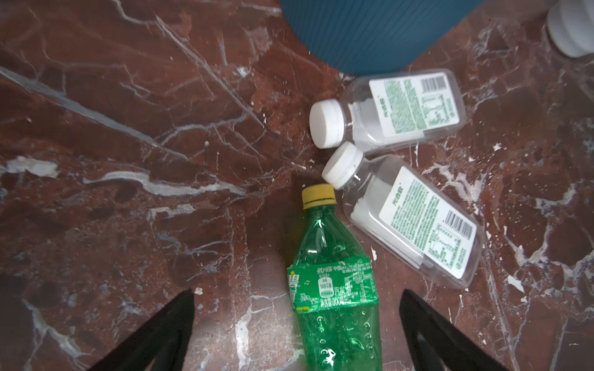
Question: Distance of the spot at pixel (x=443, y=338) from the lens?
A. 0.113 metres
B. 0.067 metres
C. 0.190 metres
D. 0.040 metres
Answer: B

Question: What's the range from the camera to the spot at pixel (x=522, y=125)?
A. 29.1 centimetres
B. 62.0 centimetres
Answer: A

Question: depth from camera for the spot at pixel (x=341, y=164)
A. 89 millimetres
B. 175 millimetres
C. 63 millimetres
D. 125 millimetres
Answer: B

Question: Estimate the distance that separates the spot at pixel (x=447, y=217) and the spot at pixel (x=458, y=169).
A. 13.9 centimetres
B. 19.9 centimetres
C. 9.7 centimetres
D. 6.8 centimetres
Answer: C

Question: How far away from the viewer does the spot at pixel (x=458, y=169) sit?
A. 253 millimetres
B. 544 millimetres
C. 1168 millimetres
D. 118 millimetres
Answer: A

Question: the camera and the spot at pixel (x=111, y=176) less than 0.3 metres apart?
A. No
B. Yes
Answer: B

